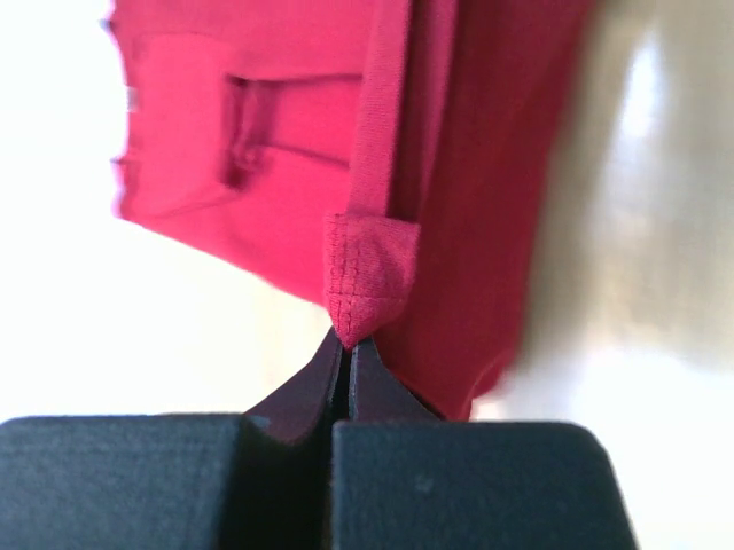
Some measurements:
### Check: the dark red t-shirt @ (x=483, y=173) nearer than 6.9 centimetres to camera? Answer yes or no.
No.

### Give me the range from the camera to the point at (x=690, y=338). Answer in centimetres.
18.0 centimetres.

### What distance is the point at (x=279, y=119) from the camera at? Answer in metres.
0.327 metres.

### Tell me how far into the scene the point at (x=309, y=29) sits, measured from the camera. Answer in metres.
0.292 metres.

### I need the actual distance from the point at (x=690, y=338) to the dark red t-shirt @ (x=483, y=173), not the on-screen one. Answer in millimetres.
109 millimetres.

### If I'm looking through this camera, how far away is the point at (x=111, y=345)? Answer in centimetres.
53.2 centimetres.

